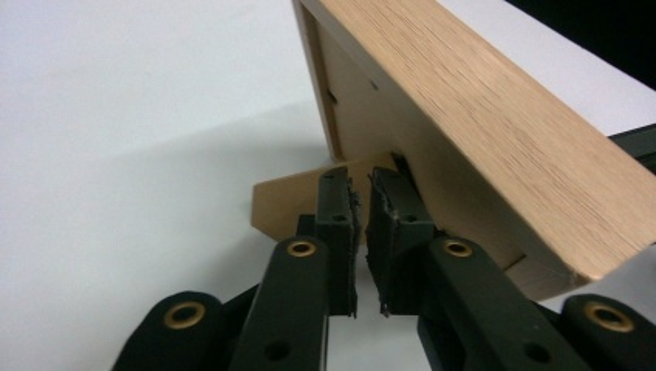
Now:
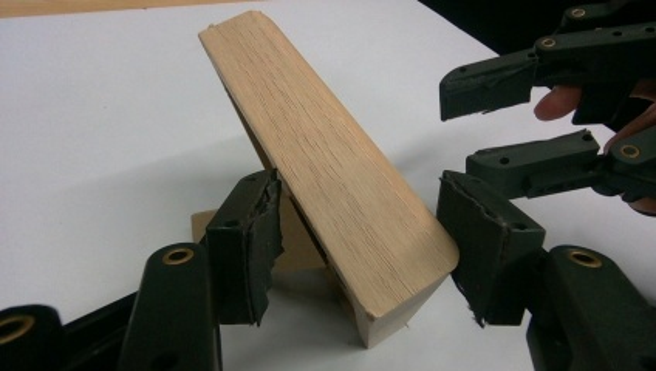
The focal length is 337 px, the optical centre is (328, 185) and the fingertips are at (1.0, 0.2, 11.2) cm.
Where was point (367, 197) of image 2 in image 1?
[542, 132]
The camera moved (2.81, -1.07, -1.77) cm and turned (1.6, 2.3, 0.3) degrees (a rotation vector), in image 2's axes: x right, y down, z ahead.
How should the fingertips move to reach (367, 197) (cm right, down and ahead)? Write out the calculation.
Match in image 1: (542, 132)
Lens distortion: small
With the camera's turn undone = (542, 132) rotated by (-1.6, -2.3, -0.3) degrees = (522, 142)
Shift in x = 522 - 367 = 155 px
Pixels from centre = 522 - 328 = 194 px
Depth = (focal length * move right - pixels from centre * move ahead) / shift = (337 * 2.81 - 194 * (-1.77)) / 155 = (946.97 - (-343.38)) / 155 = 1290.35 / 155 = 8.3 cm
Right of the camera = (x - centre x) * depth / focal length = (367 - 328) * 8.3 / 337 = 1.0 cm
Down from the camera = (y - centre y) * depth / focal length = (197 - 185) * 8.3 / 337 = 0.3 cm
Offset = (right, down, depth) - fingertips = (1.0, 0.3, 8.3) - (1.0, 0.2, 11.2) = (0.0, 0.1, -2.9) cm
Would closing now pinch that exact spot? maybe
